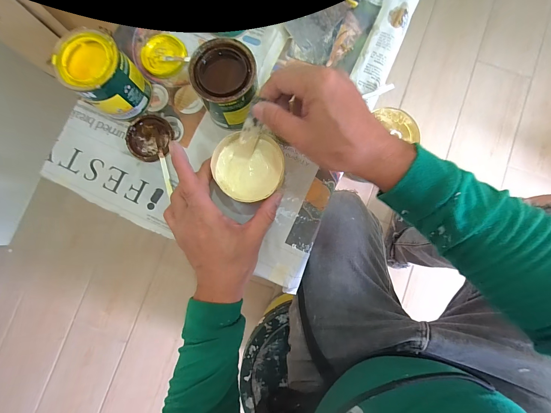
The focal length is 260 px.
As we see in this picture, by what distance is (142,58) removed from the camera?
0.35 meters

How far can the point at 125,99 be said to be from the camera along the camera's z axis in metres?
0.31

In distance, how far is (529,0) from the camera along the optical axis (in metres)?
0.87

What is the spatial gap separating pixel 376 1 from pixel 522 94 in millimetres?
868

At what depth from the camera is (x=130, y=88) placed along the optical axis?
12.03 inches

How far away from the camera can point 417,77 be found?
34.41 inches

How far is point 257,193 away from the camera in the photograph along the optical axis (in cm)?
32.2

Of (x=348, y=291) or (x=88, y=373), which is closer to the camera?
(x=348, y=291)

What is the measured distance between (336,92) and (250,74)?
0.11 m

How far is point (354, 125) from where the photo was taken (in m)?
0.22

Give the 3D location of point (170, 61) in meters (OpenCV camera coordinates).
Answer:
(-0.142, -0.196, 0.348)

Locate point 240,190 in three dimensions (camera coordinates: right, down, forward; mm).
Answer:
(-44, -20, 326)

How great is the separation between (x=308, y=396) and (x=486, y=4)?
1.27m

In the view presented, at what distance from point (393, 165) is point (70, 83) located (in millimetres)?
341

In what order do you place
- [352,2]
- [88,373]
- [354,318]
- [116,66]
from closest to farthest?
[116,66], [352,2], [354,318], [88,373]

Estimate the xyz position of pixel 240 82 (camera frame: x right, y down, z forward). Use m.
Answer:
(-0.038, -0.134, 0.276)

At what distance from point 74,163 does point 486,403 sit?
557 millimetres

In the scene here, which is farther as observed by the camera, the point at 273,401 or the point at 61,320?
the point at 61,320

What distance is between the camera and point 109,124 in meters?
0.35

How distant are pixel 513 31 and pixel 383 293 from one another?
3.459 ft

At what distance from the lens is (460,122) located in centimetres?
87.1

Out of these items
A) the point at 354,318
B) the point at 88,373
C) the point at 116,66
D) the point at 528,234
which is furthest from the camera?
the point at 88,373

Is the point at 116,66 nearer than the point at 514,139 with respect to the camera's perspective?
Yes
